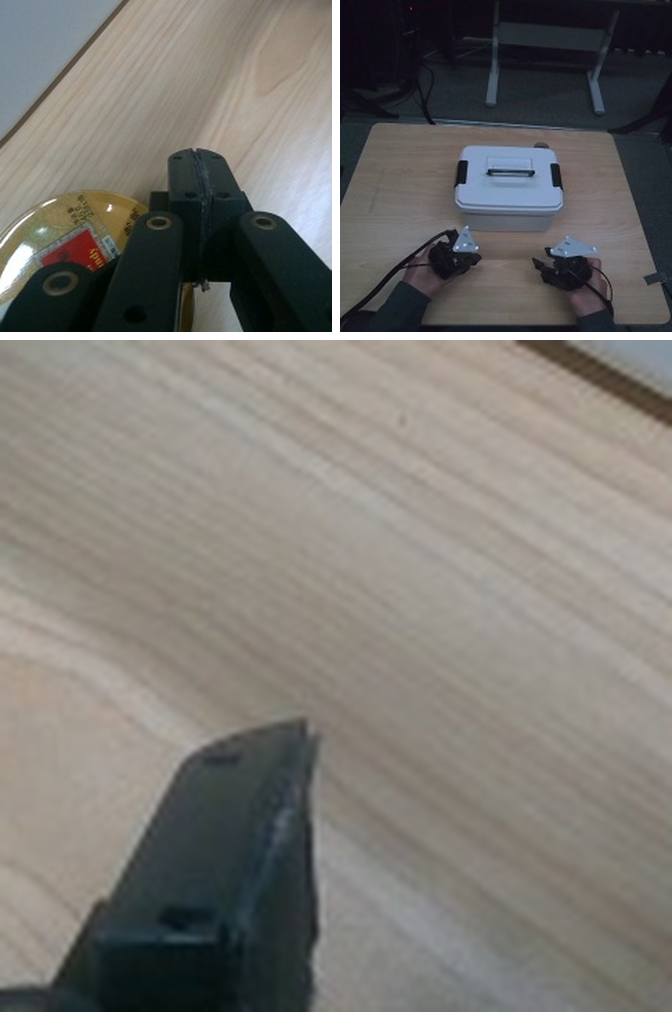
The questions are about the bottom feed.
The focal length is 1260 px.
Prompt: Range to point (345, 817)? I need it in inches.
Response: approximately 5.5 inches

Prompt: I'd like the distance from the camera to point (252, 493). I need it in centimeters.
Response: approximately 16.7 centimeters

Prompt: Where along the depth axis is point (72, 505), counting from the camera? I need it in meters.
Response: approximately 0.167 meters

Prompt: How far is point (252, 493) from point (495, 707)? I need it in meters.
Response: approximately 0.045 meters

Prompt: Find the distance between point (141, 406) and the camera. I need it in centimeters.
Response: approximately 17.6 centimeters

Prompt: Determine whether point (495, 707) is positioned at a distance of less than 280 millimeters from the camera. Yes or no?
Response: yes

